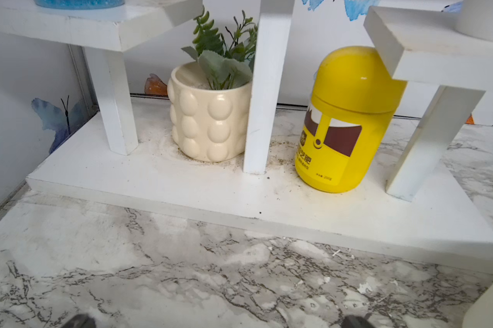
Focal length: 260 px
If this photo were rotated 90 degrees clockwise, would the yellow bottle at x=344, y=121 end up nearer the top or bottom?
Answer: bottom
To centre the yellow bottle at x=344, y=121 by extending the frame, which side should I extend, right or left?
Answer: right
